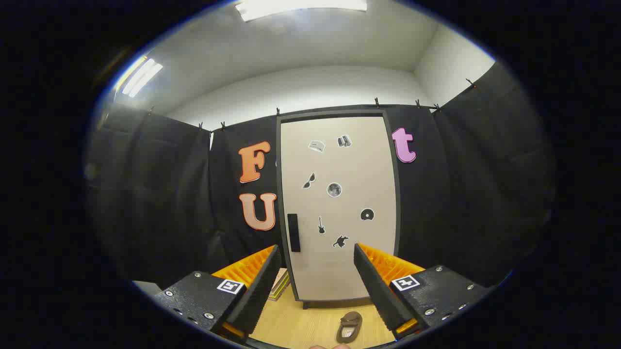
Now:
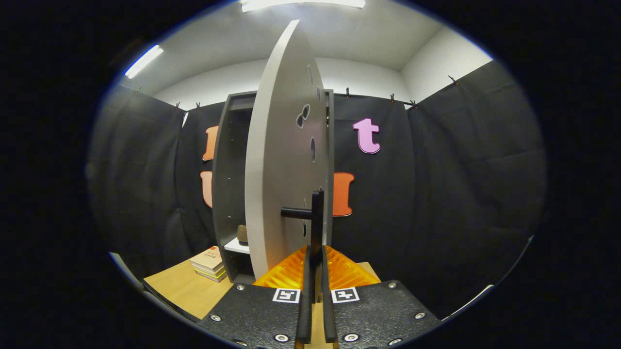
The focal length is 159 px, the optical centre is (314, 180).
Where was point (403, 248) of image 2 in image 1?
[442, 247]
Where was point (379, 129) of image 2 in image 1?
[412, 137]
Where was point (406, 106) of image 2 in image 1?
[431, 111]
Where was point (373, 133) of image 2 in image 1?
[408, 142]
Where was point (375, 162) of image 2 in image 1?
[413, 170]
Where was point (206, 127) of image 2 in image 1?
[239, 147]
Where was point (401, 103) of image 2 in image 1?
[427, 108]
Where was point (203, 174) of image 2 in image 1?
[242, 197]
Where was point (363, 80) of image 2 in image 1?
[381, 85]
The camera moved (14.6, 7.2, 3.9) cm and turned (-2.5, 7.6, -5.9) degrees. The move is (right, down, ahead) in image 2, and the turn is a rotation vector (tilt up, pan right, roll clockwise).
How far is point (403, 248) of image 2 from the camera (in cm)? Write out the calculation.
Same point in image 1: (442, 247)
Lens distortion: too large to triangulate
Depth ≈ 82.2 cm
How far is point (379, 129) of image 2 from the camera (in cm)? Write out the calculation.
Same point in image 1: (412, 137)
Lens distortion: too large to triangulate
Depth ≈ 87.1 cm
